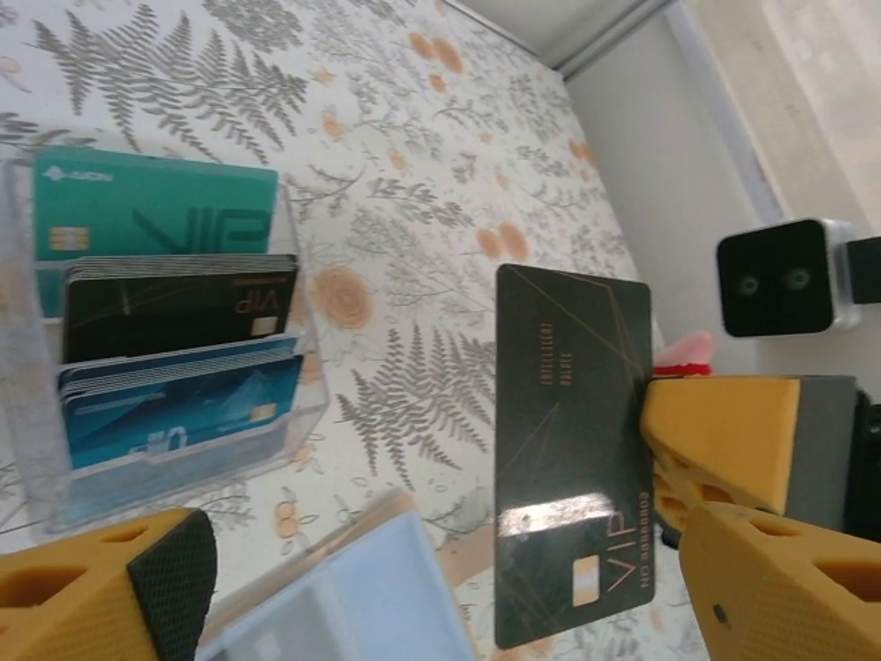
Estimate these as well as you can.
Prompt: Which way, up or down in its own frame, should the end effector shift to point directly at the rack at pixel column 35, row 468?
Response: down

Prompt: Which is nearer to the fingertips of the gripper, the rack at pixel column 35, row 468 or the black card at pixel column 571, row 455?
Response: black card

